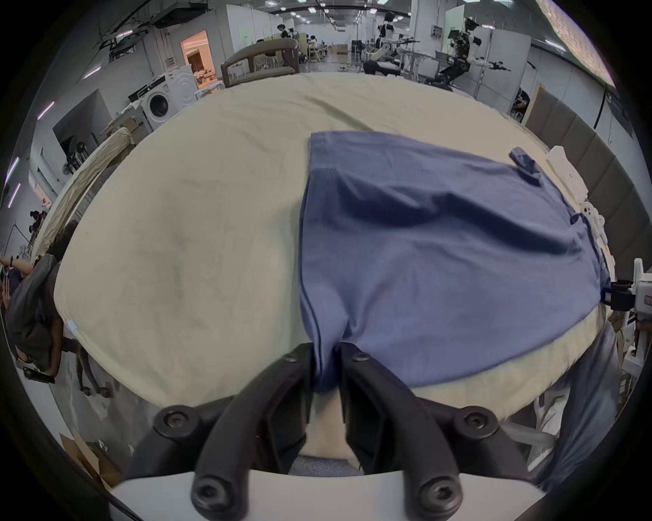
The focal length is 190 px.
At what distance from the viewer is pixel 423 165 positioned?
20.4cm

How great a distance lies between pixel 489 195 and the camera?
18.9 cm

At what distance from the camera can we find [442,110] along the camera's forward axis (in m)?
0.369

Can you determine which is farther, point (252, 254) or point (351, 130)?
point (351, 130)

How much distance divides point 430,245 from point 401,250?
0.110ft

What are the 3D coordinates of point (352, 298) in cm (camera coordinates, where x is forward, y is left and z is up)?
(14.1, -2.0, -2.8)

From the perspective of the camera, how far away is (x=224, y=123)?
1.045 ft

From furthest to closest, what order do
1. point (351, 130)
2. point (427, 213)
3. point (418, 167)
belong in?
point (351, 130), point (418, 167), point (427, 213)

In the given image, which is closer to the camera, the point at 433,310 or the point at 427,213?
the point at 433,310

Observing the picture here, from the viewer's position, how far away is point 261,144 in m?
0.248

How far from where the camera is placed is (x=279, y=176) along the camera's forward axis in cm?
20.8

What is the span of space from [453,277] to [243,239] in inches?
7.87

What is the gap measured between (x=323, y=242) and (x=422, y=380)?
0.469 ft

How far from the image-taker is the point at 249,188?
0.201m

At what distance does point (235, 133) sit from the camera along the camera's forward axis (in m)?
0.281

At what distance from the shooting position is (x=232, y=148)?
0.824 ft

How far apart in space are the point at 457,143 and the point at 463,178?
14.3 centimetres

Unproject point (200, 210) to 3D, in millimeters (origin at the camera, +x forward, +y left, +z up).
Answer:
(189, 147, 58)

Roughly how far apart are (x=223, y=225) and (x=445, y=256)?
221mm

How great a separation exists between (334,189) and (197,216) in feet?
0.511

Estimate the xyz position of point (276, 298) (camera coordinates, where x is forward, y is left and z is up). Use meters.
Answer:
(0.144, 0.039, -0.029)

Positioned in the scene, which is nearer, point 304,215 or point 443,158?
point 304,215

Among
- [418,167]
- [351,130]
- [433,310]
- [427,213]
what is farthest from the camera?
[351,130]
